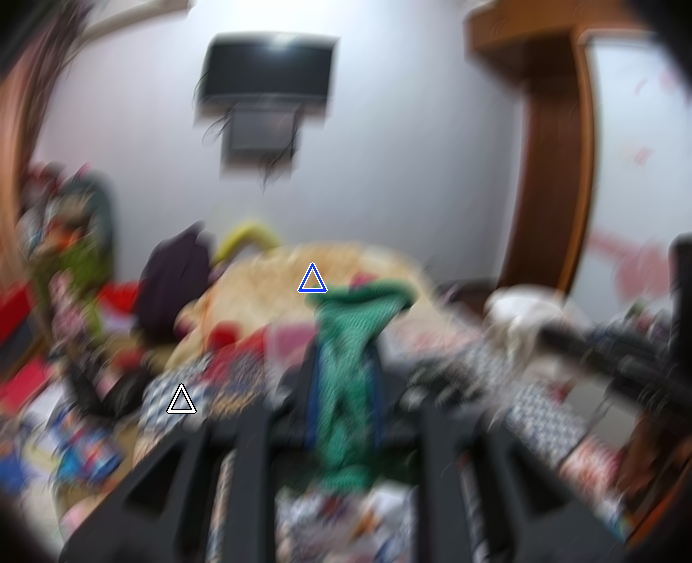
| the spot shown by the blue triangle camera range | 31.7 in |
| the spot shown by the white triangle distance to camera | 9.7 in |
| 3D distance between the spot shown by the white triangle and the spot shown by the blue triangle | 23.1 in |
